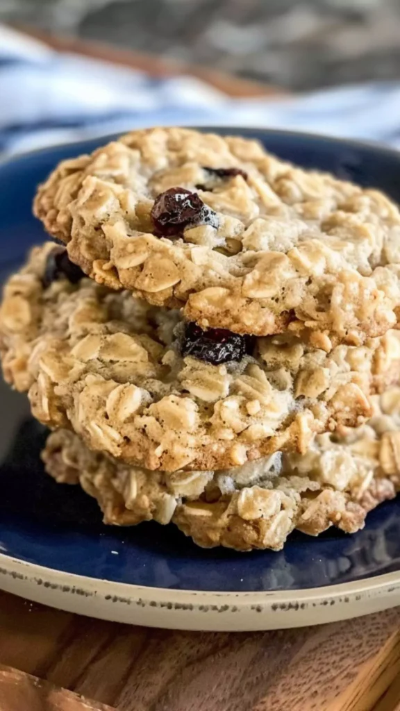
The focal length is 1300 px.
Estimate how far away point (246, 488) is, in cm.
24.8
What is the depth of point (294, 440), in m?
0.238
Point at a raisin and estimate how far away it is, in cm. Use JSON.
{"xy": [214, 344], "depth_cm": 24.2}
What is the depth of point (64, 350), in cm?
25.7
